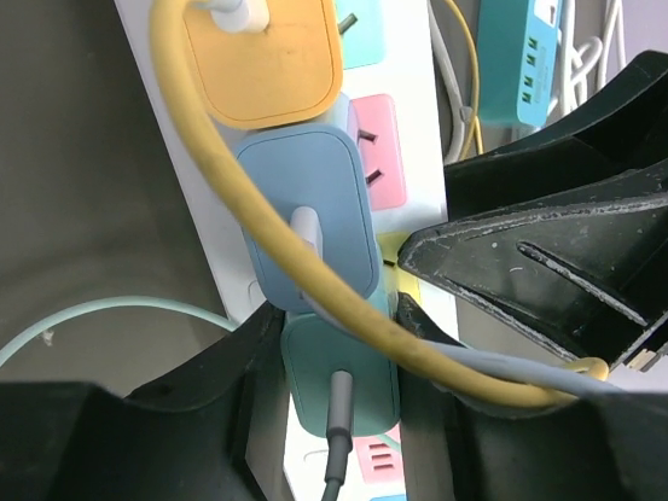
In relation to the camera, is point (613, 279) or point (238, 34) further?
point (613, 279)

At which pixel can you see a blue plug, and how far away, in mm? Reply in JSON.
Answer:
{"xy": [309, 211], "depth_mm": 101}

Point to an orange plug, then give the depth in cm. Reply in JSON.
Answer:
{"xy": [267, 54], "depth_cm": 8.9}

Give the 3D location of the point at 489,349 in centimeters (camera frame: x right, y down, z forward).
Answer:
(12.3, 7.8, 37.2)

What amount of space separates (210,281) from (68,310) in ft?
0.17

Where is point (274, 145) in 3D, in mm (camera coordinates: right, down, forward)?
(-12, -22, 97)

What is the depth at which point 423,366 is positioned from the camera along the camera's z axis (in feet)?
0.23

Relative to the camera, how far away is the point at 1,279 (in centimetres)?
13.0

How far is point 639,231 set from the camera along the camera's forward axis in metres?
0.14

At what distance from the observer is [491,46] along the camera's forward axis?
0.27m

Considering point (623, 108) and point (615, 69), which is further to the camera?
point (615, 69)

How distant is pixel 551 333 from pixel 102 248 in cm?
14.9

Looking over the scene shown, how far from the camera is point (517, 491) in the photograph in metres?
0.05

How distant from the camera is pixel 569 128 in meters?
0.17

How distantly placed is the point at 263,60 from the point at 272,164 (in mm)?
21

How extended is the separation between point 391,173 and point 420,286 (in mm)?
42

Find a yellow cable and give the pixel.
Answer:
[222, 174]

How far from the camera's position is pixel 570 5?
12.31 inches

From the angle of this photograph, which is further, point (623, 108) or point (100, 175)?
point (623, 108)

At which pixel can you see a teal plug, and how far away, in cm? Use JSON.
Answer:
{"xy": [309, 374], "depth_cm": 12.0}

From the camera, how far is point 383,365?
0.388 ft
